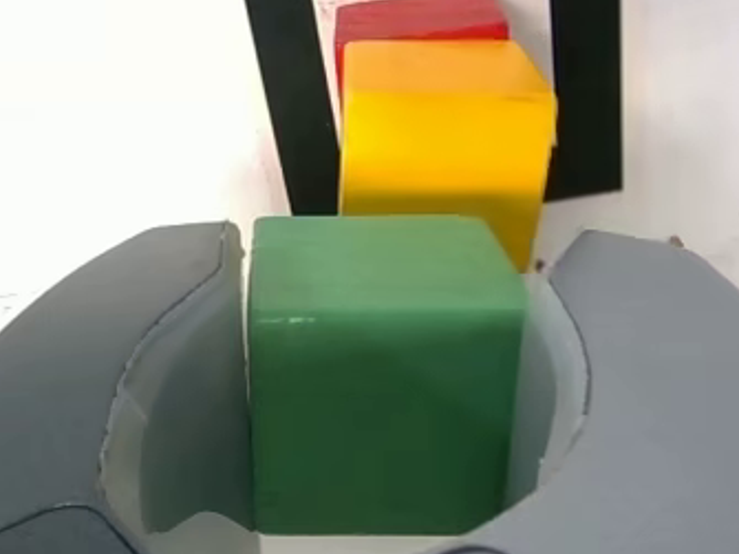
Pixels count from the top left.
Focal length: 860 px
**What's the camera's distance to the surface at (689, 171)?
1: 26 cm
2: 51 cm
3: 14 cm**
1

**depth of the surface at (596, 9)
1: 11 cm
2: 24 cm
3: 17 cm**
2

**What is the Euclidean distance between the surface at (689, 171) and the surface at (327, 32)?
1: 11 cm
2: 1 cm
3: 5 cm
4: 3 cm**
1

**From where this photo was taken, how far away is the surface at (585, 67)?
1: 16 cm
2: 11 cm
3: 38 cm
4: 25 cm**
4

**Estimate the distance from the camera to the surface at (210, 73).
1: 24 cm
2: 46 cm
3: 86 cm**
1

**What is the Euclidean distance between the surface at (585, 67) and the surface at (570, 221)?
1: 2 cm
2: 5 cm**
2

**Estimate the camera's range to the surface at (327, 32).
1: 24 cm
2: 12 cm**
1

